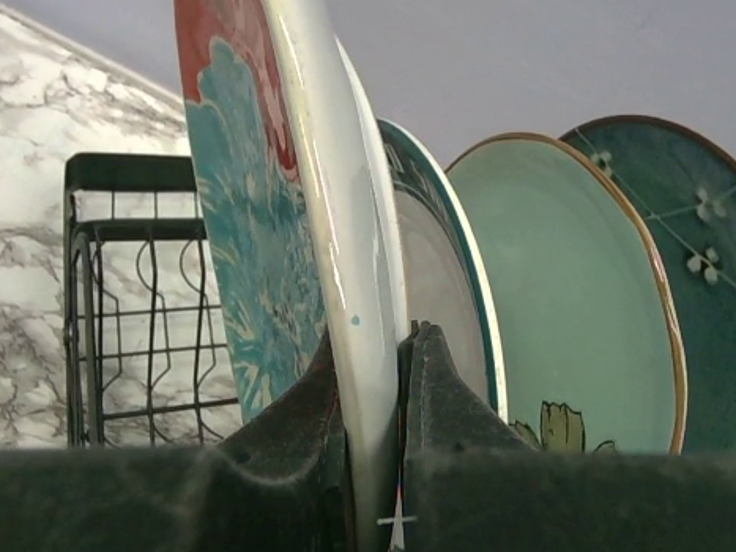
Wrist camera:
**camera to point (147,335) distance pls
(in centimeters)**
53.8 cm

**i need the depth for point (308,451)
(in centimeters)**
7.7 cm

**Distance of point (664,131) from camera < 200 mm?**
nope

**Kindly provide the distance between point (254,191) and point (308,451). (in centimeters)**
16.5 cm

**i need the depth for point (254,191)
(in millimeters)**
230 mm

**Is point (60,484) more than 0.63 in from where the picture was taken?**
yep

